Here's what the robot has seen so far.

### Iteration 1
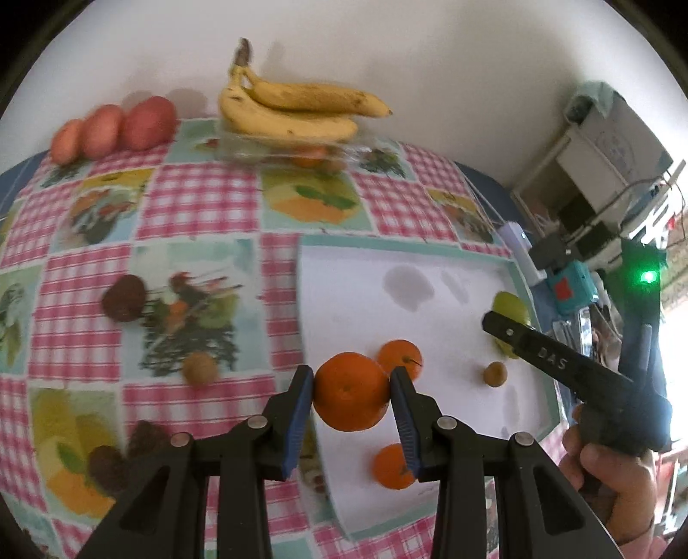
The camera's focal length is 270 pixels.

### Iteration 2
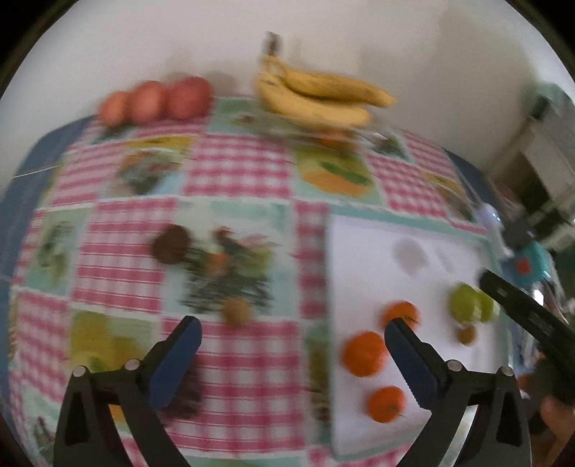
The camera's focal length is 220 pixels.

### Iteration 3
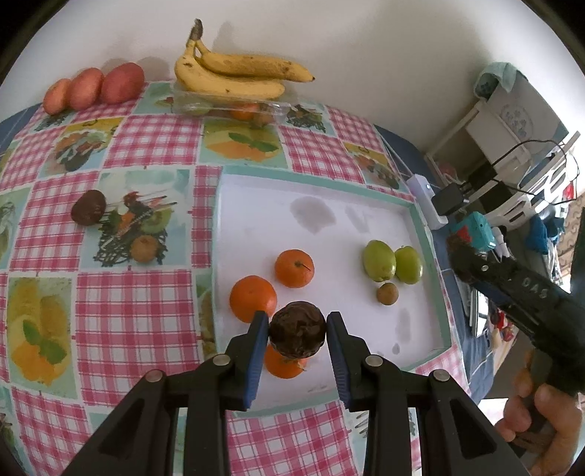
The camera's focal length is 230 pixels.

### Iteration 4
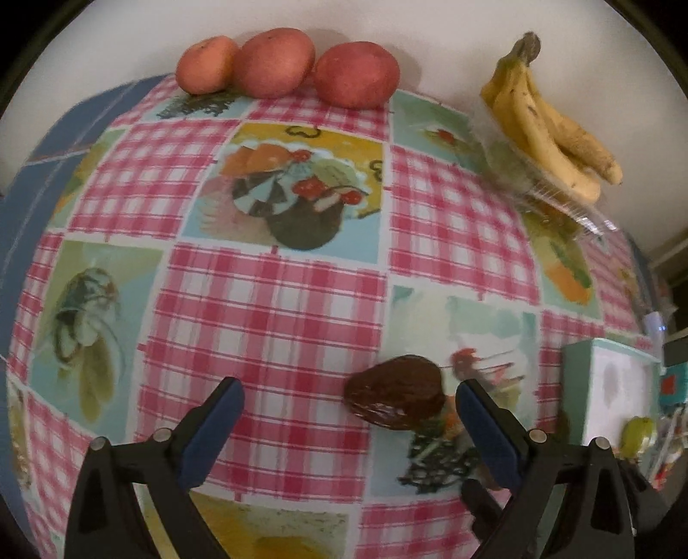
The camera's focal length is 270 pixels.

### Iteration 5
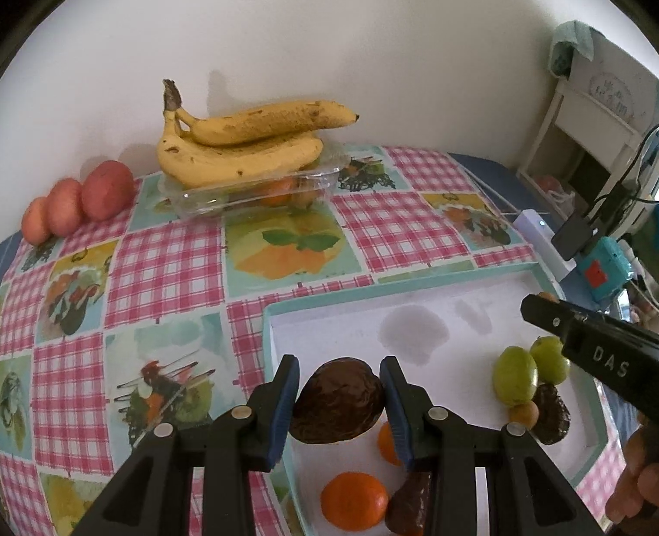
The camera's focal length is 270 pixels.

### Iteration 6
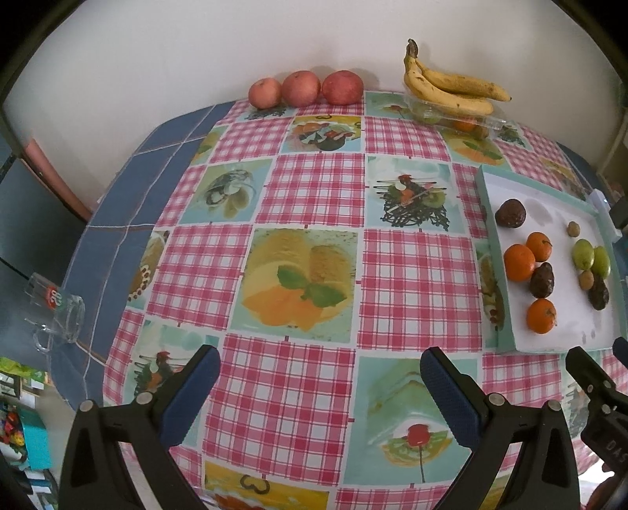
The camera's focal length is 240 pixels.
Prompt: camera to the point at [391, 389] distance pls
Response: I'd say 0.180 m.

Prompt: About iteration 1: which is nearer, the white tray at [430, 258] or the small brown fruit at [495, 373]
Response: The small brown fruit is the nearer one.

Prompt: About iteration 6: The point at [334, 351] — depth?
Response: About 0.200 m.

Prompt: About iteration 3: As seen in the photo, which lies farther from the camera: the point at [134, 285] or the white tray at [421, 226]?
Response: Looks like the white tray at [421, 226].

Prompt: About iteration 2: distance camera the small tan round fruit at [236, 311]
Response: The camera is 0.162 m from the small tan round fruit at [236, 311].

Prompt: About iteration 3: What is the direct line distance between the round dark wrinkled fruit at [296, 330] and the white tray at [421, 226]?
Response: roughly 0.301 m

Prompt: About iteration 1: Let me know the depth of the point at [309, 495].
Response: Roughly 0.152 m.

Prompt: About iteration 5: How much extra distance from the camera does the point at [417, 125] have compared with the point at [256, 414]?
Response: 0.322 m behind.

